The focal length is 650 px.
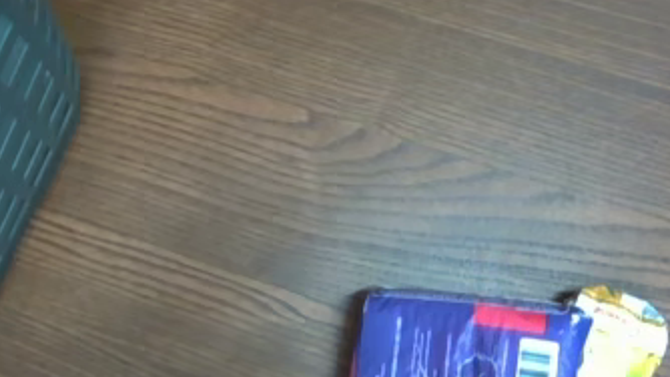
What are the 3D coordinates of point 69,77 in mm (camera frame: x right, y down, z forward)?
(-161, -67, 385)

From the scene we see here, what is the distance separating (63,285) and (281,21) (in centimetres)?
24.0

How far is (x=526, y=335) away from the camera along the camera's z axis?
13.74 inches

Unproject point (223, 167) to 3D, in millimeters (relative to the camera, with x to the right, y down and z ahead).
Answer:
(-78, -14, 447)

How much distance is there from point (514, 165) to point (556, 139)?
0.04 meters

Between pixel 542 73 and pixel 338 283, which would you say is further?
pixel 542 73

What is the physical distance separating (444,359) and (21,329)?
276 millimetres

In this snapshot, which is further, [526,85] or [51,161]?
[526,85]

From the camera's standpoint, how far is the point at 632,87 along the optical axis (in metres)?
0.47

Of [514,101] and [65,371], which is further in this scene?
[514,101]

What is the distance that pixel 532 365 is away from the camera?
34.3 centimetres

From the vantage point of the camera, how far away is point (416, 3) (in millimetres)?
481

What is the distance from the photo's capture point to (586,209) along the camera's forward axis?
0.45 meters

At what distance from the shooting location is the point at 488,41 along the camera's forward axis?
477mm

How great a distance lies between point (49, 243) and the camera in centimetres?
42.9

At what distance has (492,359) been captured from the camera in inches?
13.72

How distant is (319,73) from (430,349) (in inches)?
8.23

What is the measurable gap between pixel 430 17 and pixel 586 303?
8.74 inches

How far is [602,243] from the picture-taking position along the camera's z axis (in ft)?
1.47

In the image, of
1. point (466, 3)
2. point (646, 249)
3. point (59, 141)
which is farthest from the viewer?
point (466, 3)

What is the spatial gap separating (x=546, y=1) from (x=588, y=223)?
161mm

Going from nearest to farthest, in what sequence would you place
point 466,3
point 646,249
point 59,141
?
point 59,141
point 646,249
point 466,3

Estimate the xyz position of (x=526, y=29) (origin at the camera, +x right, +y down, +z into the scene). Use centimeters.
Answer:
(13.3, -11.1, 48.0)
